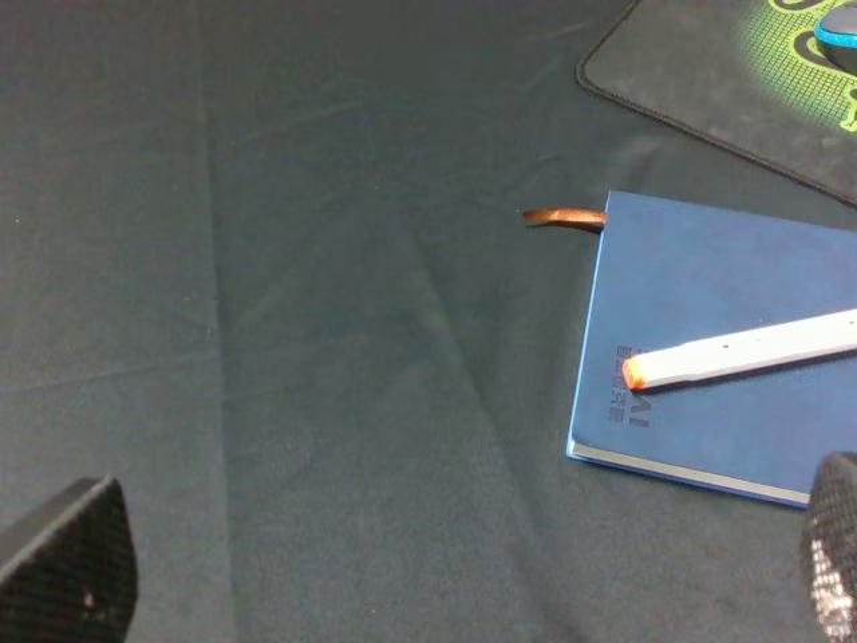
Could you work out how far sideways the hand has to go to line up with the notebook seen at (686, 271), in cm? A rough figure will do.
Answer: 12 cm to the right
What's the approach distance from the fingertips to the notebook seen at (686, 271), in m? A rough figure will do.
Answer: 0.28 m
